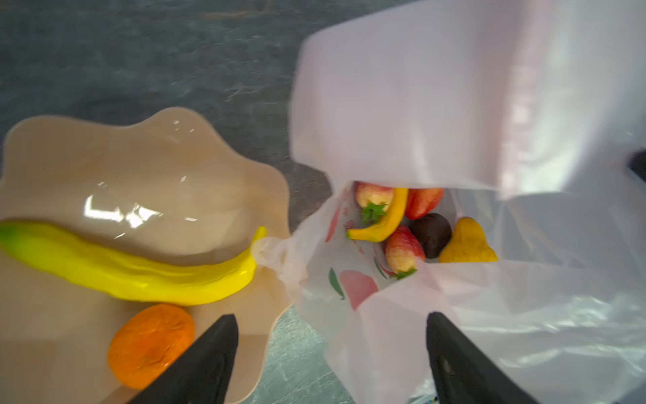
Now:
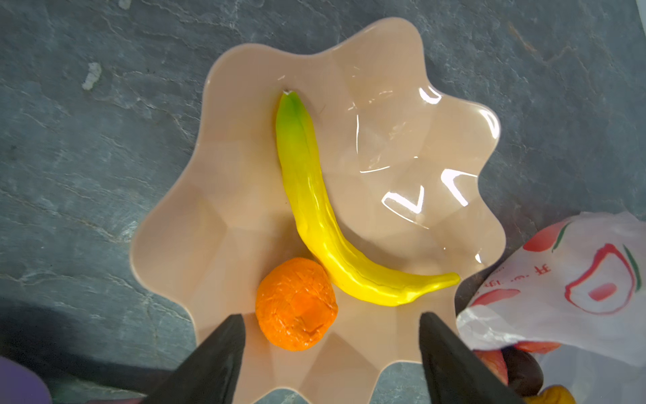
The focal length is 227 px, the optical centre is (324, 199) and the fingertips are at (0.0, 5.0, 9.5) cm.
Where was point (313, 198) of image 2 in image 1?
[97, 272]
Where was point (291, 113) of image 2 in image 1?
[6, 240]
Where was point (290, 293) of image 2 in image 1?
[124, 346]
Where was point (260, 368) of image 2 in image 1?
out of view
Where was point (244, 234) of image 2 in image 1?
[82, 331]
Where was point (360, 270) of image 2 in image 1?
[198, 281]
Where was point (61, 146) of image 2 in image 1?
out of view
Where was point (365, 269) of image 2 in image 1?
[204, 276]
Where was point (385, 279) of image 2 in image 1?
[225, 270]
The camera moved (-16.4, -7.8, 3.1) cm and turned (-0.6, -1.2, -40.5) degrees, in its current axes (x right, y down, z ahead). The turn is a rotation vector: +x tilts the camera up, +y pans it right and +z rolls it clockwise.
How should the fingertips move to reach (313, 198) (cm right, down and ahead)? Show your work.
Same point in image 1: (97, 272)
Lens distortion: small
Without the rotation = (97, 272) rotated by (0.6, 1.2, 40.5) degrees = (114, 108)
Shift in x = 114 - 313 = -199 px
Pixels from centre = 114 - 324 = -210 px
Depth = (focal length * move right - pixels from centre * move ahead) / shift = (227 * (-16.4) - (-210) * 3.1) / (-199) = (-3722.8 - (-651)) / (-199) = -3071.8 / (-199) = 15.4 cm
Right of the camera = (x - centre x) * depth / focal length = (313 - 324) * 15.4 / 227 = -0.7 cm
Down from the camera = (y - centre y) * depth / focal length = (198 - 199) * 15.4 / 227 = -0.1 cm
Offset = (right, down, depth) - fingertips = (-0.7, -0.1, 15.4) - (0.0, 5.0, 9.5) = (-0.7, -5.1, 5.9) cm
Would closing now pinch that exact spot? no
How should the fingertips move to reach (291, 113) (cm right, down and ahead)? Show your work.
Same point in image 1: (6, 240)
Lens distortion: small
Without the rotation = (6, 240) rotated by (0.6, 1.2, 40.5) degrees = (67, 27)
Shift in x = 67 - 291 = -224 px
Pixels from centre = 67 - 324 = -257 px
Depth = (focal length * move right - pixels from centre * move ahead) / shift = (227 * (-16.4) - (-257) * 3.1) / (-224) = (-3722.8 - (-796.7)) / (-224) = -2926.1 / (-224) = 13.1 cm
Right of the camera: about -1.9 cm
Down from the camera: about -4.6 cm
Offset = (right, down, depth) - fingertips = (-1.9, -4.6, 13.1) - (0.0, 5.0, 9.5) = (-1.9, -9.6, 3.6) cm
Would closing now pinch that exact spot? no
